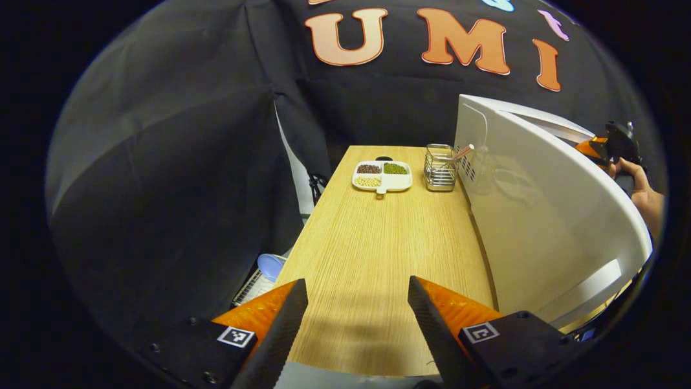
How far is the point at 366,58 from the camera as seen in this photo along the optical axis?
0.616m

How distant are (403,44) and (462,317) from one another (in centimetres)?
84.3

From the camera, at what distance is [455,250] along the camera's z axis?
0.328 metres

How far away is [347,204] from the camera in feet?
1.582

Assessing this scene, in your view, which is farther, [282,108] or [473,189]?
[282,108]

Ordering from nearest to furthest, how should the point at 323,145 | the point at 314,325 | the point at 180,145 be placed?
the point at 314,325 → the point at 180,145 → the point at 323,145

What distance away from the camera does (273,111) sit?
2.594 ft

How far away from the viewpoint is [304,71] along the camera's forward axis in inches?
28.74

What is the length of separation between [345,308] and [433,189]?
388mm

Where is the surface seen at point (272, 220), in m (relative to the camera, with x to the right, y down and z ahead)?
(-0.351, 0.141, 0.948)

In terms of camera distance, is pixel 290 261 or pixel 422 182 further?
pixel 422 182

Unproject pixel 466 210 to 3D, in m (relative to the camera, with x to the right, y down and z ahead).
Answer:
(0.282, 0.041, 0.422)

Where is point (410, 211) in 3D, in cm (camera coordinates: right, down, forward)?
(14.4, 4.4, 44.2)

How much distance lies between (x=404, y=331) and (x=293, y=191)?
993 mm

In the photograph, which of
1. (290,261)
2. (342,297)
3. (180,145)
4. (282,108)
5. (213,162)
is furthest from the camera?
(282,108)

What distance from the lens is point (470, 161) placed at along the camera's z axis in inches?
16.53

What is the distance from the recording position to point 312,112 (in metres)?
0.897

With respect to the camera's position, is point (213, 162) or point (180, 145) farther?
point (213, 162)

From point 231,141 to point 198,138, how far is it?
0.489ft

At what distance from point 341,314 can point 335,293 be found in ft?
0.135

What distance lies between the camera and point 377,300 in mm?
267

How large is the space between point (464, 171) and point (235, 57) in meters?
0.831

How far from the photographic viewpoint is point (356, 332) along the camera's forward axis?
222 millimetres
